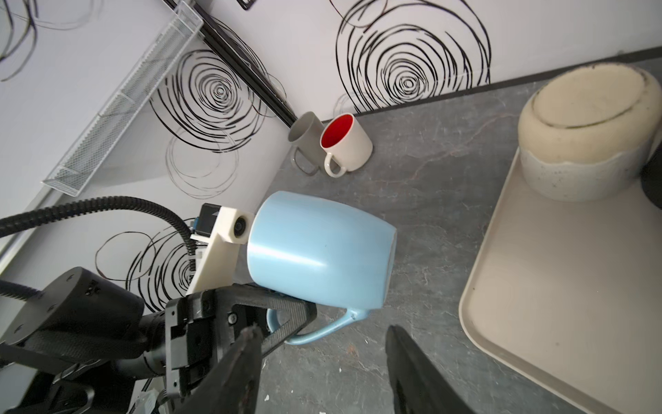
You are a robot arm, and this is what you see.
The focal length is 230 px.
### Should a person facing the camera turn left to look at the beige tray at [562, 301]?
yes

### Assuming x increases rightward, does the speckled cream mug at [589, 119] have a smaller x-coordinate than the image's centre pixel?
no

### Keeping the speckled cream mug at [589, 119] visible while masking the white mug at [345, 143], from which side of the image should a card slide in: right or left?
left

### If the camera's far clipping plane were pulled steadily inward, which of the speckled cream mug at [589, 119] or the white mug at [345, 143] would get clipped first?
the white mug

